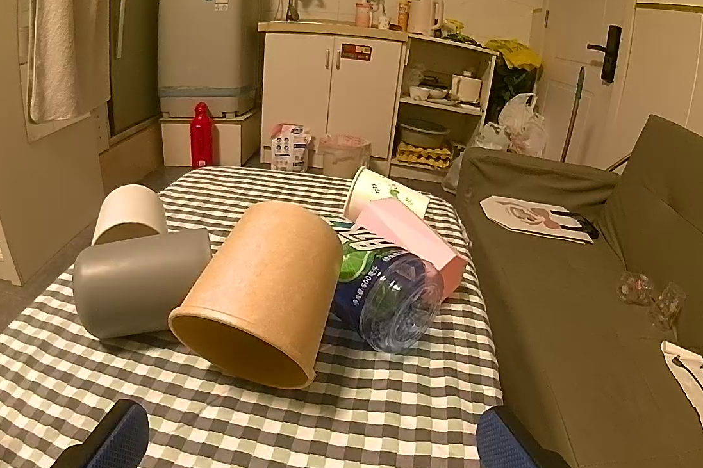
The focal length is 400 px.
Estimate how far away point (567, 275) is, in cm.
79.5
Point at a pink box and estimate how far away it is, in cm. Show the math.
Location: (387, 217)
Edges: (368, 204), (460, 281)
Size in pixels = √((460 - 368)² + (281 - 204)²) = 120 px
True size ≈ 10.7 cm
Distance = focal length · true size / size in pixels = 400 · 10.7 / 120 = 35.7 cm
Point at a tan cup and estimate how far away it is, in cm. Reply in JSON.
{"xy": [256, 312], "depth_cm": 18.9}
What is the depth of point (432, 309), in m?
0.289
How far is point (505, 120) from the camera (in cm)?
181.4
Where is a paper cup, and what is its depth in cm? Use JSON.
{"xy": [131, 211], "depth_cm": 29.9}
